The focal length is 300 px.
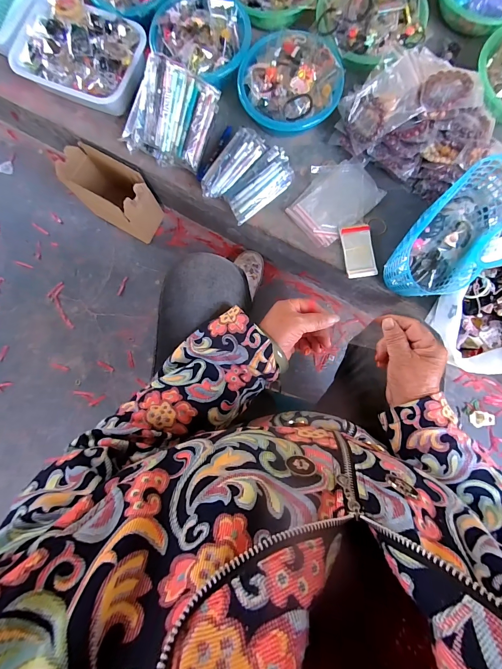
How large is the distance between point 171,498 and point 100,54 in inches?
36.07

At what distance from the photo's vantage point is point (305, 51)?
0.65m

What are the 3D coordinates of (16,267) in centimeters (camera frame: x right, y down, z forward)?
(-70.4, -20.1, 90.3)

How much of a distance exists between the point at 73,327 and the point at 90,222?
1.066 ft

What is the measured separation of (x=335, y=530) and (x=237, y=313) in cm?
24.7

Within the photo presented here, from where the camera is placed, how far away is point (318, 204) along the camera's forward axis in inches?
27.65

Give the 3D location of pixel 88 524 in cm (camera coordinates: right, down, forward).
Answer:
(-10.1, 11.8, 18.7)

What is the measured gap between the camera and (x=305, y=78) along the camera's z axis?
64.0cm

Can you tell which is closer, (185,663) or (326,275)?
(185,663)

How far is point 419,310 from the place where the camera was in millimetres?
679

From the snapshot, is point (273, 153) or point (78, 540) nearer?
point (78, 540)

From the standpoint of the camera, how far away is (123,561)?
0.551ft

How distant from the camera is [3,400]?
0.88 metres

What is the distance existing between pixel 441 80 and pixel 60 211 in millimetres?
1033

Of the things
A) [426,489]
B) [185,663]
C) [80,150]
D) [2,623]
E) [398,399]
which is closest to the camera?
[185,663]

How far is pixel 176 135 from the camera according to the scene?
64.6cm

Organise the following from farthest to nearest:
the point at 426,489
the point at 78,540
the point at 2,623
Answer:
the point at 426,489
the point at 78,540
the point at 2,623

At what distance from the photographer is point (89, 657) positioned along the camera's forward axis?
13.5cm

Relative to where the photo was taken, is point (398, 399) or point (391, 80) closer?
point (398, 399)

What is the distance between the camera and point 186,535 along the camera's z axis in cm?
18.8

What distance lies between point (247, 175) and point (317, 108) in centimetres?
20.4

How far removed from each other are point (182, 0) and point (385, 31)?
0.46 m

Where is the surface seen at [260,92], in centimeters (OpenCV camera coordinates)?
(2.0, -52.2, 65.0)
